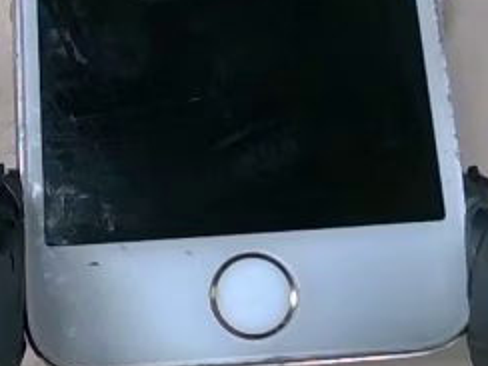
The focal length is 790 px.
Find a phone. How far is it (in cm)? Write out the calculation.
Location: (241, 165)
Edges: (18, 25), (433, 2)
Size in pixels = √((433 − 18)² + (25 − 2)²) = 416 px
Physical size ≈ 5.4 cm
Depth = focal length × physical size / size in pixels = 790 × 5.4 / 416 = 10.3 cm
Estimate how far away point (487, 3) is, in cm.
11.8
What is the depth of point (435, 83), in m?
0.100
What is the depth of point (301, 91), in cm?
10.0
